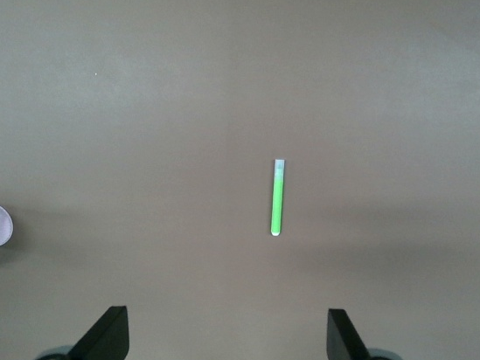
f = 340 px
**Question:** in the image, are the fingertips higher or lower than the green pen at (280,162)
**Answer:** lower

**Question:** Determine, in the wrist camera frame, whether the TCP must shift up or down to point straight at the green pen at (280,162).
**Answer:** up

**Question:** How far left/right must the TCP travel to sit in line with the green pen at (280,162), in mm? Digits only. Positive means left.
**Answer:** -59

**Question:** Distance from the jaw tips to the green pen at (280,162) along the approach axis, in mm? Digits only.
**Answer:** 419

